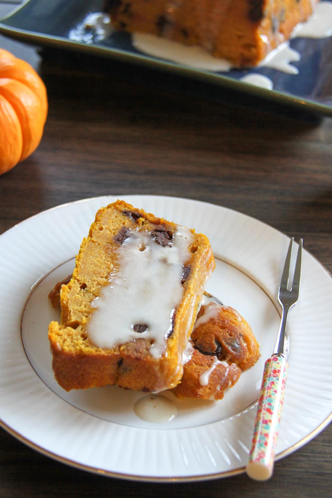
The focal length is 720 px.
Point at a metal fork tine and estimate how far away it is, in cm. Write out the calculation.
Pixel: (297, 269)
Edge pixels: (294, 292), (301, 238)
Span in pixels = √((301 − 294)² + (292 − 238)²) = 54 px
Actual span ≈ 3.2 cm
Distance = focal length × actual span / span in pixels = 720 × 3.2 / 54 = 42.7 cm
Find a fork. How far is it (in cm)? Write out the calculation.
Pixel: (274, 381)
Edge pixels: (258, 478), (301, 239)
Span in pixels = √((301 − 258)² + (478 − 239)²) = 243 px
Actual span ≈ 11.5 cm
Distance = focal length × actual span / span in pixels = 720 × 11.5 / 243 = 34.1 cm
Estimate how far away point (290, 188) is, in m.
0.557
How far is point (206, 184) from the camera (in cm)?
55.2
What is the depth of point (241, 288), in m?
0.434
